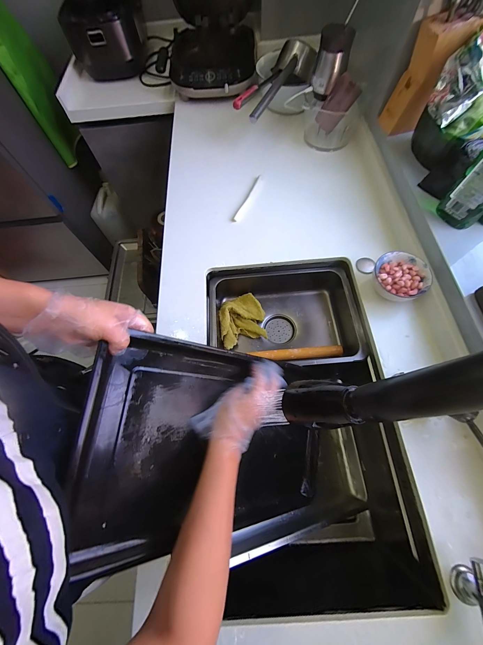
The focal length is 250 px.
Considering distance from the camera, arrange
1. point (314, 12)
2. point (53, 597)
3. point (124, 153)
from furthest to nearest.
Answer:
point (124, 153)
point (314, 12)
point (53, 597)

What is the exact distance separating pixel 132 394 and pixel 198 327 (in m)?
0.243

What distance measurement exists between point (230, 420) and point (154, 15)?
5.434 feet

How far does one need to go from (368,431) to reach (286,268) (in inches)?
17.80

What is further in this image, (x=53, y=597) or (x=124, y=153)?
(x=124, y=153)

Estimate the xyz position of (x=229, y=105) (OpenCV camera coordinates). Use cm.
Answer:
(-4.0, -74.7, 86.5)

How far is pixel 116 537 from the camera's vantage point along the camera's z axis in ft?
0.993

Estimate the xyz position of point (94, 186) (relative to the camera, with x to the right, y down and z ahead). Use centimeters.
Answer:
(-87.7, -81.4, 150.1)

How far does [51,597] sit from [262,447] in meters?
0.334

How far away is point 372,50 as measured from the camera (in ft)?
2.699

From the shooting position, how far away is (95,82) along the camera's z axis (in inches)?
39.91

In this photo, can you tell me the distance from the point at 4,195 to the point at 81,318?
144.8 cm

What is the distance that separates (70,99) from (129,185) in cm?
55.3

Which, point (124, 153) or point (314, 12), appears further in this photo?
point (124, 153)

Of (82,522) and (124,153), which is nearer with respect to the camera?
(82,522)

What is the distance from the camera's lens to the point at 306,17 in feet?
2.853

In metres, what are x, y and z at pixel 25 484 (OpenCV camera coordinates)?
(-0.181, 0.135, 0.210)

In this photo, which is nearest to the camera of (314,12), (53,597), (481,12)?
(53,597)

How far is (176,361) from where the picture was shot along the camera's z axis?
0.372 m

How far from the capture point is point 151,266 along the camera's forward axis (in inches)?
44.56

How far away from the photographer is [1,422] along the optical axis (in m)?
0.220

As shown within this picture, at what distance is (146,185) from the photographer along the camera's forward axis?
148.2cm

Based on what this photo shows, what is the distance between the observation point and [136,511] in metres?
0.322
